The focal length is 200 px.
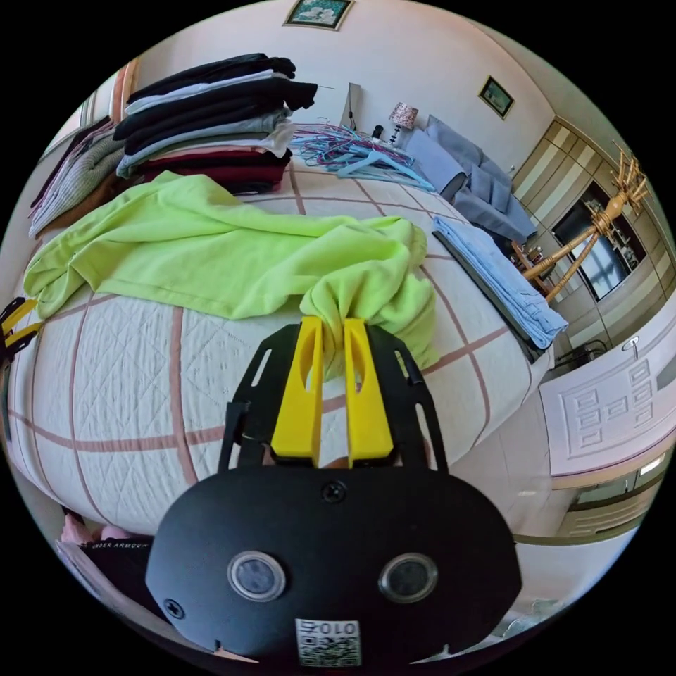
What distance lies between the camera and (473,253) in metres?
0.300

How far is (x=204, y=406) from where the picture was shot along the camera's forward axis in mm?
134

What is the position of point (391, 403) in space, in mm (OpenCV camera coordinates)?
(21, 23, 74)

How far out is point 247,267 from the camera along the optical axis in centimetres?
18.8

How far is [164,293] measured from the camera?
15.9cm

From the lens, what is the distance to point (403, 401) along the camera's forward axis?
0.075 metres

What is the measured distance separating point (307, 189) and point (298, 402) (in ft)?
1.363

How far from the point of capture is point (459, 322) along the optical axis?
24.5cm

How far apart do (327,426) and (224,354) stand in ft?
0.355

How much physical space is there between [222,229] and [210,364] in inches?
6.41

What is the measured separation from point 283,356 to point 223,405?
0.305 ft

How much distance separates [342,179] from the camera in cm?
38.7

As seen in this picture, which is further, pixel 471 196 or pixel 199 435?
pixel 471 196

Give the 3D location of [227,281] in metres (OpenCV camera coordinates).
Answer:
(-0.116, -0.065, 0.180)

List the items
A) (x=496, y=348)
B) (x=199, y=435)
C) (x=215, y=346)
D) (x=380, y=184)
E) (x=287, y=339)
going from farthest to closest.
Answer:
(x=380, y=184) > (x=496, y=348) > (x=215, y=346) > (x=199, y=435) > (x=287, y=339)

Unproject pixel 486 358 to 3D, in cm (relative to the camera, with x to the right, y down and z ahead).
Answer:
(21.0, 2.1, 23.3)

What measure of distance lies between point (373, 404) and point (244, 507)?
5.6 centimetres

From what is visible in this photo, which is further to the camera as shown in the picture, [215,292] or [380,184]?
[380,184]

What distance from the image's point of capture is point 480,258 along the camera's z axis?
291 millimetres

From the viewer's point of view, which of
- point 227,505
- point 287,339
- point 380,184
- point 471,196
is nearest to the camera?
point 227,505

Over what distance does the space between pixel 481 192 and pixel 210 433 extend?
2643 millimetres

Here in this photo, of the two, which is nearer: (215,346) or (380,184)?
(215,346)

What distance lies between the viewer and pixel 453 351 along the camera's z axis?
22.2 centimetres
